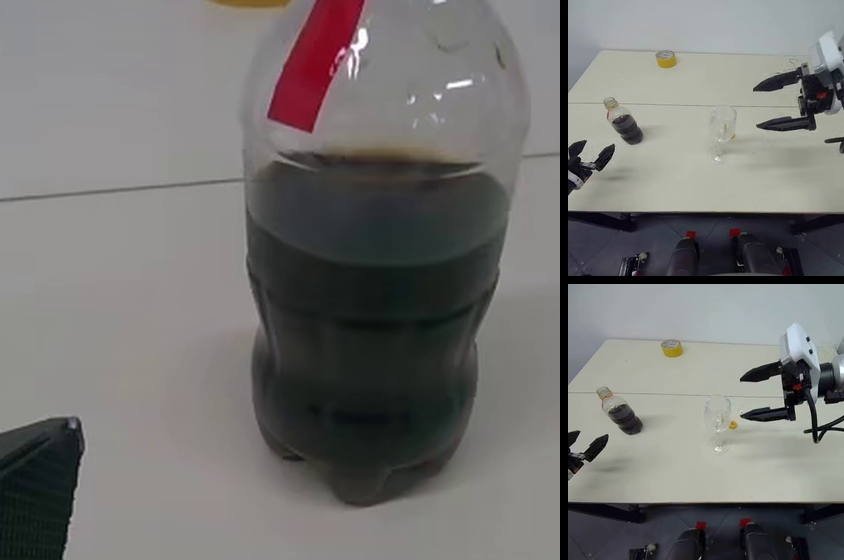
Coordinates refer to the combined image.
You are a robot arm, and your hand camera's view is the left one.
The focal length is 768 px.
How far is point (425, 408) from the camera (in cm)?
19.1
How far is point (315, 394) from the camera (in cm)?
18.9
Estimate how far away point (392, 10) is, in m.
0.152
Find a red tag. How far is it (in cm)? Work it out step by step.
Pixel: (326, 27)
Edges: (309, 19), (356, 36)
Size in the image = √((356 − 309)² + (36 − 19)²) = 50 px
True size ≈ 1.0 cm
Depth = focal length × true size / size in the image = 768 × 1.0 / 50 = 15.4 cm
